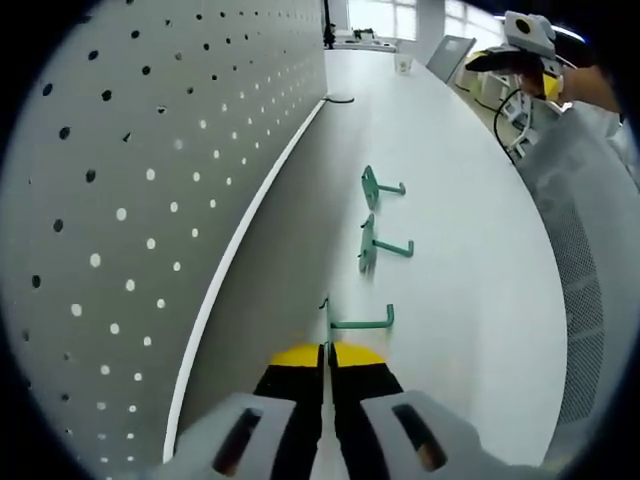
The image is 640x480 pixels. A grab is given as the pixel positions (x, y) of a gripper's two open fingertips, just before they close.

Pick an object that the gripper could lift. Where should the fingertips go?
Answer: [[352, 191], [385, 189]]

